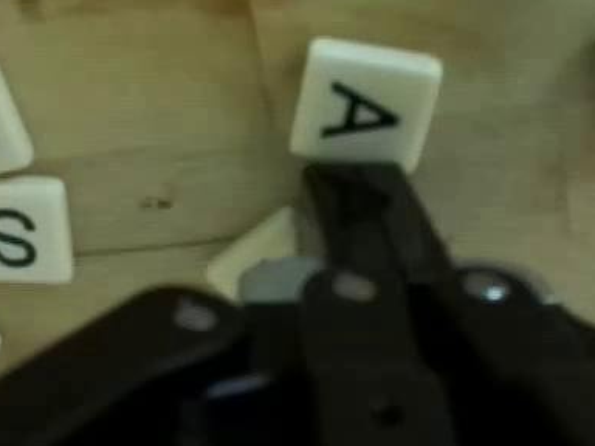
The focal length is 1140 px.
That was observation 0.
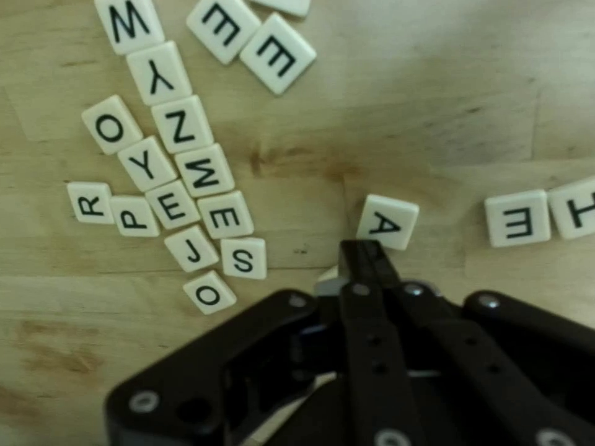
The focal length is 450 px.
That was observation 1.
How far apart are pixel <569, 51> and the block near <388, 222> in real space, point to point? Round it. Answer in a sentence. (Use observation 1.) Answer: The real-world distance between pixel <569, 51> and the block near <388, 222> is approximately 7 cm.
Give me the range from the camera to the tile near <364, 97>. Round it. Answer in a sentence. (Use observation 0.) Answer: The z-distance from the camera to the tile near <364, 97> is 17 cm.
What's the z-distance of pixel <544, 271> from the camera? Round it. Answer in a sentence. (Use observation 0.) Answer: The distance between the camera and pixel <544, 271> comes out to 19 cm.
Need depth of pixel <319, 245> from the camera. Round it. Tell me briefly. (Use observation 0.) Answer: The distance from the camera to pixel <319, 245> is 16 cm.
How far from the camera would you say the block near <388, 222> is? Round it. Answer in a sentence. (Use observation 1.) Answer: The distance from the camera to the block near <388, 222> is 17 cm.
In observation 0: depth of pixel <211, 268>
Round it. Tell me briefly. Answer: The distance from the camera to pixel <211, 268> is 19 cm.
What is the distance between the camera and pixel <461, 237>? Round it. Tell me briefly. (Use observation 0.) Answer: Pixel <461, 237> appears at a camera distance of 18 cm.
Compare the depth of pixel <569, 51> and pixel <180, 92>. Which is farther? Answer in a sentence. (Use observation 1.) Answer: As for pixel <569, 51> and pixel <180, 92>, the farther away is pixel <180, 92>.
